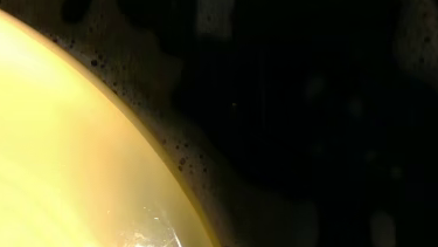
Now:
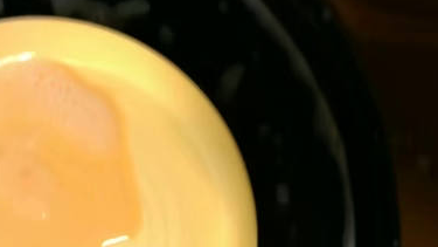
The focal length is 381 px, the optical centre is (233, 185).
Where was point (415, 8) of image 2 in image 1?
out of view
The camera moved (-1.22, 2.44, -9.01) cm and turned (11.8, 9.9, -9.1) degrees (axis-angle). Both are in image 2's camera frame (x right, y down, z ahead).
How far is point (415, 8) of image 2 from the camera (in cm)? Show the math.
Match in image 1: out of view, so can't triangulate
Estimated depth ~ 18.2 cm
